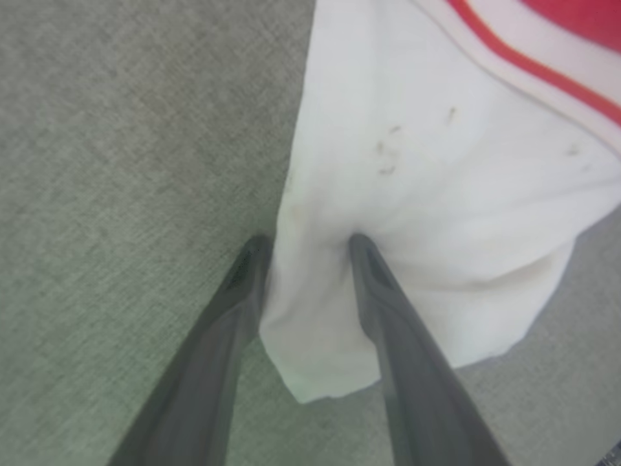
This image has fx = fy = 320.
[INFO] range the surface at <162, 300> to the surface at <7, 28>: 0.077 metres
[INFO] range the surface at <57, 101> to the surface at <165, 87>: 0.026 metres
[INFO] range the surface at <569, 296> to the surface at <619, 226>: 0.030 metres
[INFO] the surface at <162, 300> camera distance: 0.088 metres
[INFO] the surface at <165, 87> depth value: 0.078 metres
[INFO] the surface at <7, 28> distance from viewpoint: 0.072 metres
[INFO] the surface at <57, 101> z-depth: 0.076 metres
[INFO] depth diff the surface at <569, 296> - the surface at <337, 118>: 0.022 metres
